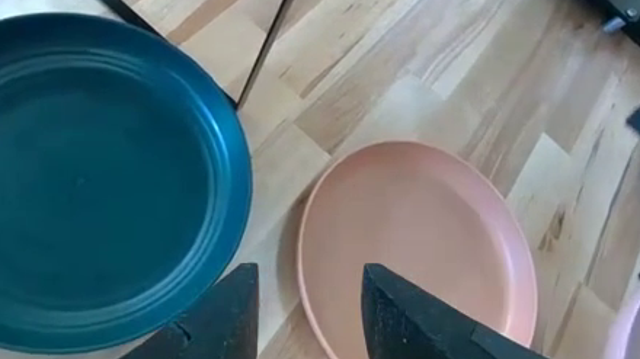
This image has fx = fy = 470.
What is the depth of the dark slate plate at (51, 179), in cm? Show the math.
True size ≈ 19.4 cm
Edges: (54, 13), (54, 352)
Size in the image = 352 − 13 = 339 px
Distance from the camera = focal length × true size ÷ size in the image = 470 × 19.4 ÷ 339 = 26.9 cm
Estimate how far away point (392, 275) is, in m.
0.10
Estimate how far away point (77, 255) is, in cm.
26.5
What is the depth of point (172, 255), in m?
0.28
